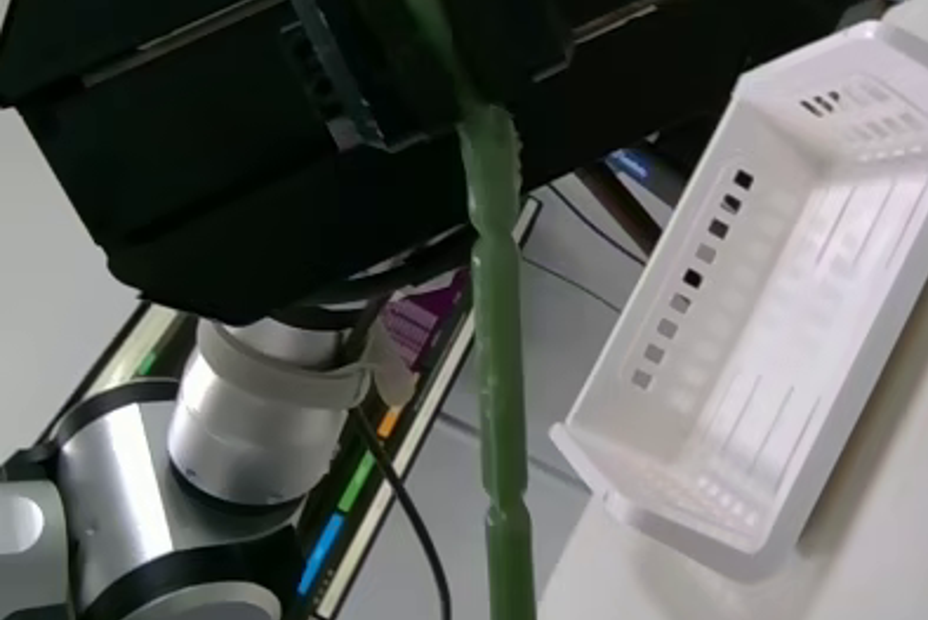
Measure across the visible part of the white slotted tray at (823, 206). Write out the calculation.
Real size ~ 35.7 cm
Opposite edges: (650, 533), (901, 31)
Apparent size = sqrt((901 - 650)**2 + (533 - 31)**2) = 561 px
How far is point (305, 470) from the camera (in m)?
0.38
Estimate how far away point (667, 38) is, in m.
0.15
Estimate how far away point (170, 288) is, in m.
0.15
